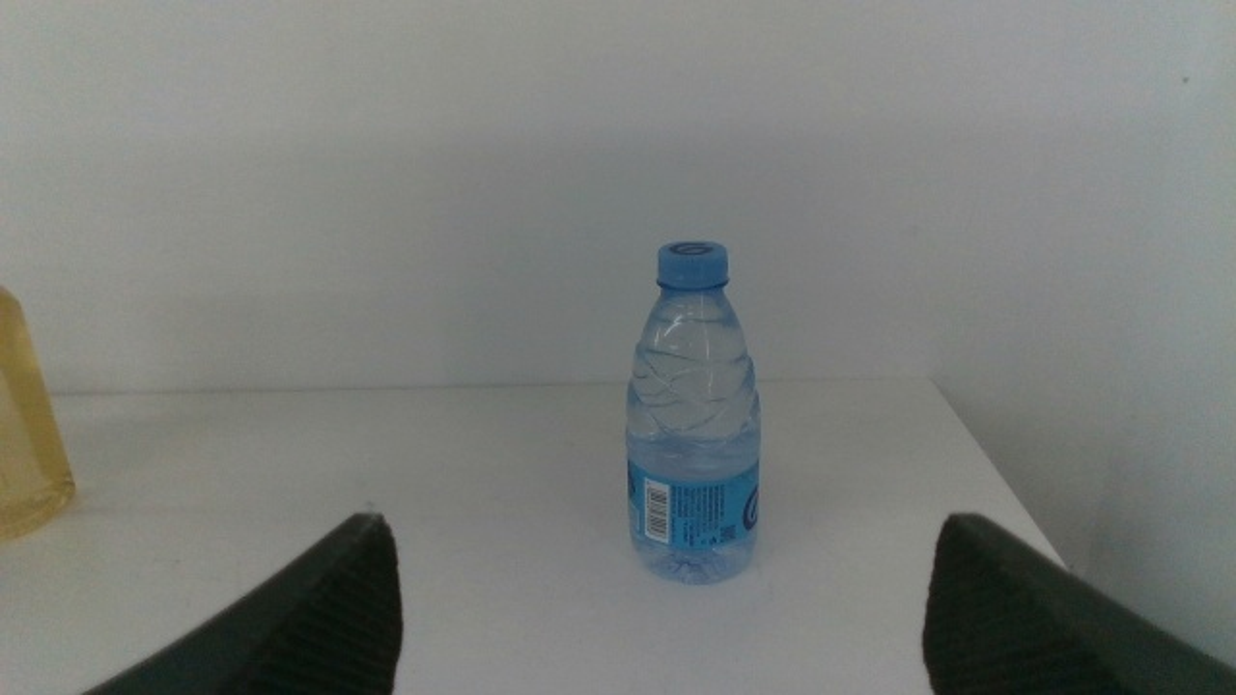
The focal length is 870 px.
1. Exceeds 4 cm in width: the bottle seen at 692,398? (Y/N)
Y
2. What is the true length of the bottle seen at 692,398, not its size in pixels?
16.3 cm
3. What's the depth to the bottle seen at 692,398?
39.2 cm
